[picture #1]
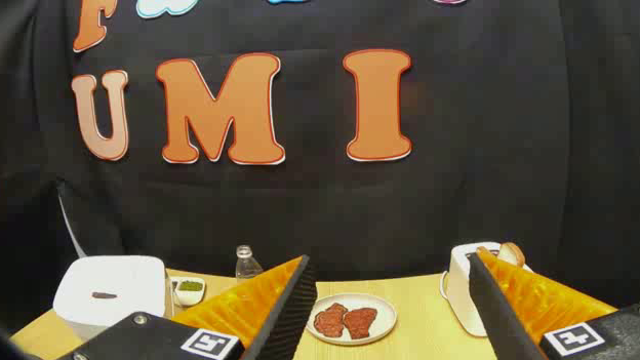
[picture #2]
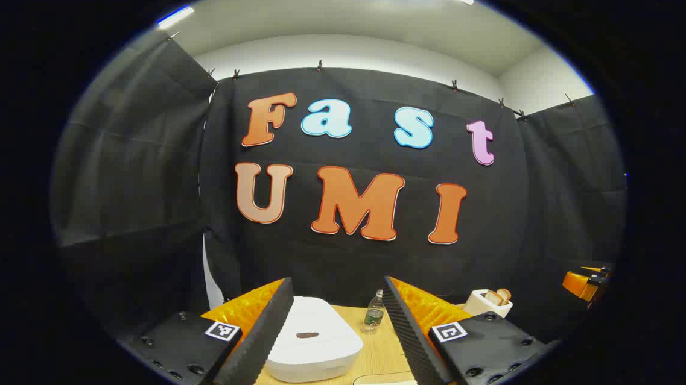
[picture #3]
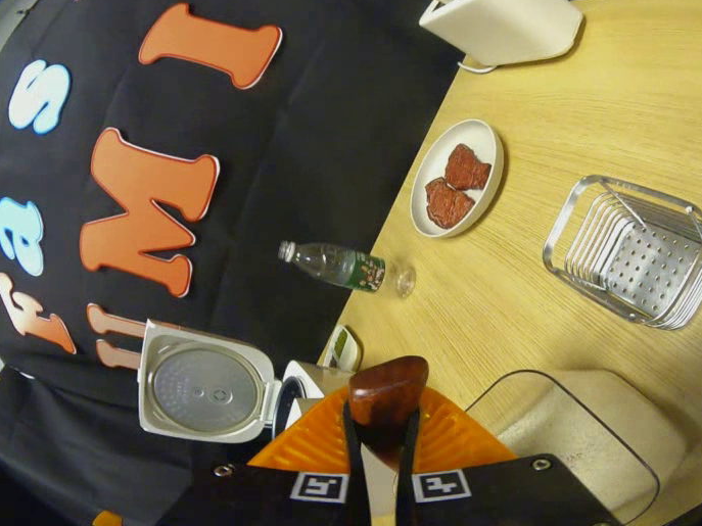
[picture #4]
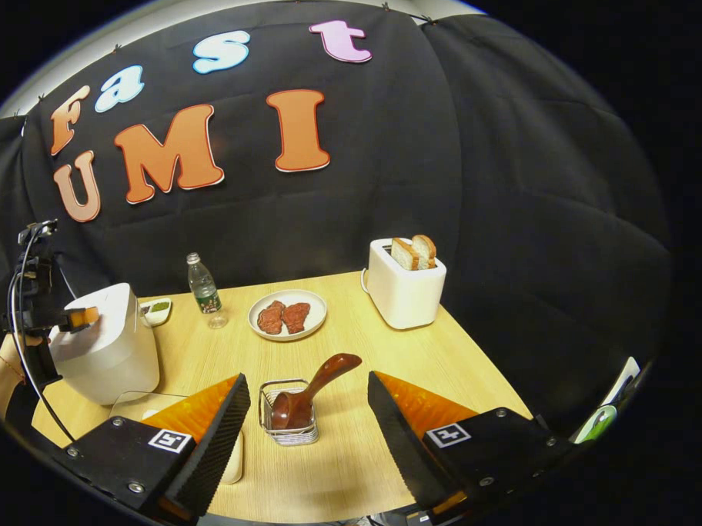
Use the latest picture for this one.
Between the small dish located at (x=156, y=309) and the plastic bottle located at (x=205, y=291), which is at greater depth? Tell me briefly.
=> It's the small dish.
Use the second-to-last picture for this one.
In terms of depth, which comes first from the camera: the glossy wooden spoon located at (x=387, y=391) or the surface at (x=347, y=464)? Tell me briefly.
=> The surface at (x=347, y=464) is nearer the lens.
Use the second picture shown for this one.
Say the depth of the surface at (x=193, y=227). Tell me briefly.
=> The camera is 0.755 m from the surface at (x=193, y=227).
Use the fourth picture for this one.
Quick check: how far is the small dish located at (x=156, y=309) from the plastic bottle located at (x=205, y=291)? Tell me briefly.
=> 0.312 m
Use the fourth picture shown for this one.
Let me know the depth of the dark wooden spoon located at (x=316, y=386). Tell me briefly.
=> About 0.279 m from the camera.
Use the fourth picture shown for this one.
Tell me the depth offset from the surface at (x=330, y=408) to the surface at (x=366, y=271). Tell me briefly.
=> The gap is 0.515 m.
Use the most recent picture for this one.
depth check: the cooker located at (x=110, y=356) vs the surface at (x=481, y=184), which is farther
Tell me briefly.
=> The surface at (x=481, y=184).
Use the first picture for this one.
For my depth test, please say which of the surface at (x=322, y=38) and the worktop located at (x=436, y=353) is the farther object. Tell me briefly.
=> I think the surface at (x=322, y=38).
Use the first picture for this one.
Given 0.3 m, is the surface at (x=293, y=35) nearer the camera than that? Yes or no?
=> No.
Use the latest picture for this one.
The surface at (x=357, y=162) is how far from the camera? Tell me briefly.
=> The camera is 0.708 m from the surface at (x=357, y=162).
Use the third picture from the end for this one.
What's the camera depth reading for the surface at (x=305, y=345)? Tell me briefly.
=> I'd say 0.268 m.
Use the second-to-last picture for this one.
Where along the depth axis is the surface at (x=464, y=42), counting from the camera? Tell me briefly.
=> That's 0.359 m.
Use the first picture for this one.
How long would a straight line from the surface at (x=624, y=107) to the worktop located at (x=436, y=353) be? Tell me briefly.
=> Just about 0.753 m.
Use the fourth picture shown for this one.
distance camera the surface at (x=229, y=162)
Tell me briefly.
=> Its depth is about 0.610 m.
